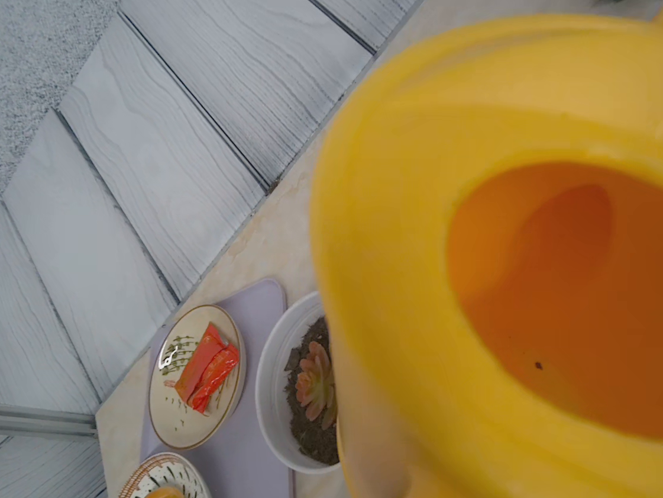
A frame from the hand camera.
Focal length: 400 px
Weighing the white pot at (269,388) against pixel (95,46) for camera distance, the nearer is the white pot at (269,388).
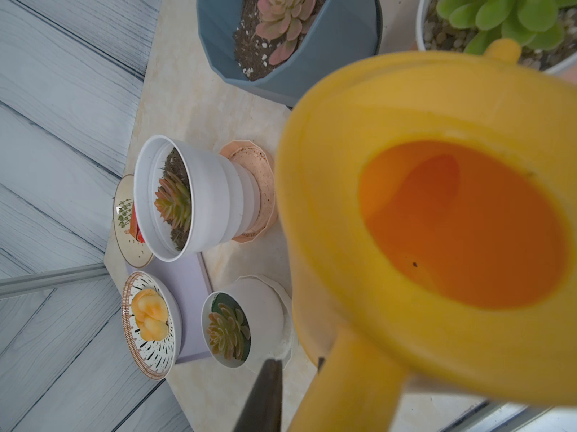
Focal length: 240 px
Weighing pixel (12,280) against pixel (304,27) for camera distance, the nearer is pixel (304,27).
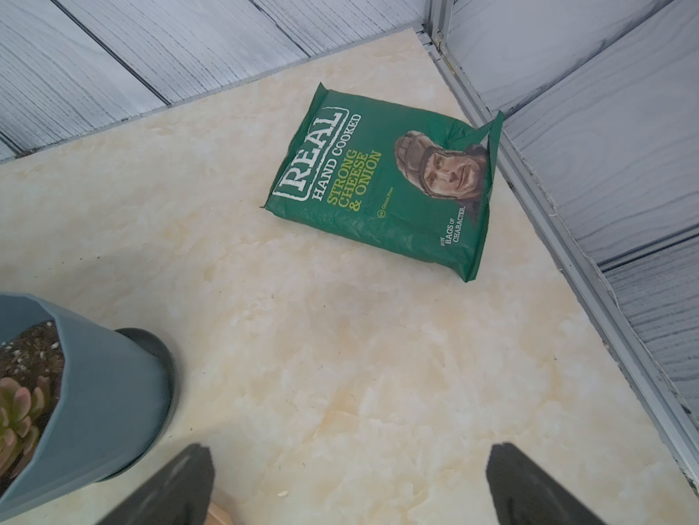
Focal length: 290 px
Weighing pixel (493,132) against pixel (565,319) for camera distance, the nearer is pixel (565,319).
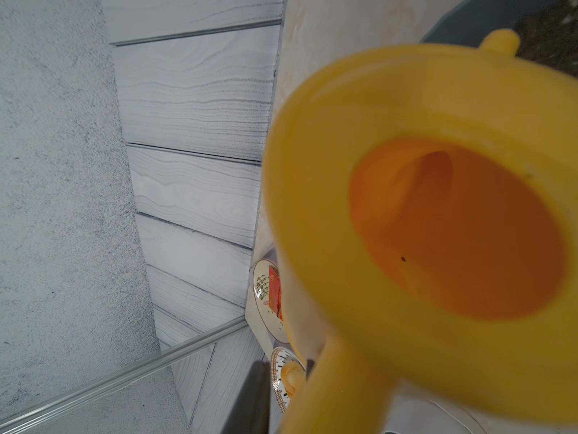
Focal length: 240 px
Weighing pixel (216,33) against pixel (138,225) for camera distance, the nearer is pixel (216,33).
